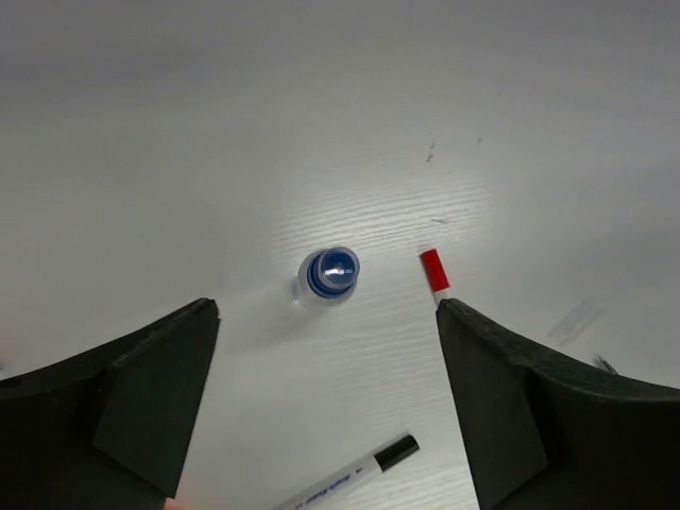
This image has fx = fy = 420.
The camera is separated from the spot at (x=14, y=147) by 27.4 cm.
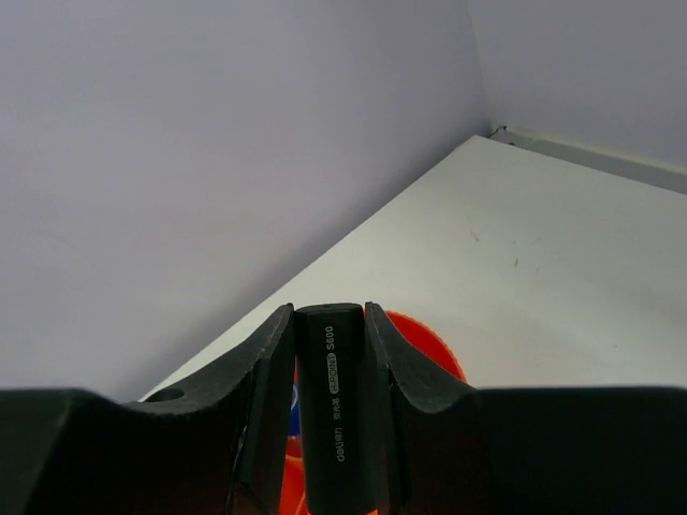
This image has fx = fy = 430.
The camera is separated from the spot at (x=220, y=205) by 42.3 cm.
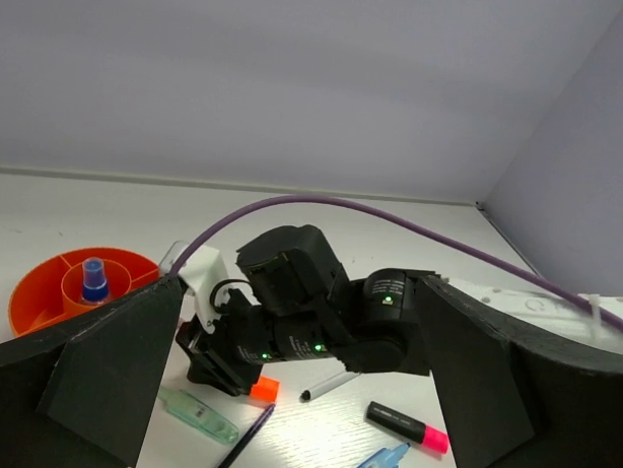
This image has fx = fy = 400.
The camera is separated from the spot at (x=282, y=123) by 75.5 cm.
